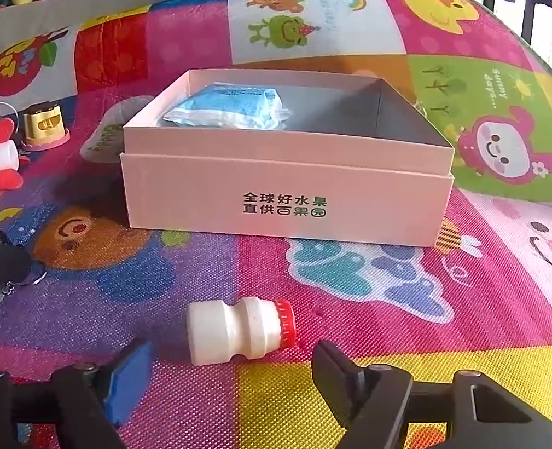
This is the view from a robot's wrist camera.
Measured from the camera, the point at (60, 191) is 295 millimetres away.
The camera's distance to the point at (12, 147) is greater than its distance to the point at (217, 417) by 157 millimetres.
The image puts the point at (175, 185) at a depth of 237 millimetres.
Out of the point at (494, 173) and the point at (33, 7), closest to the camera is the point at (494, 173).
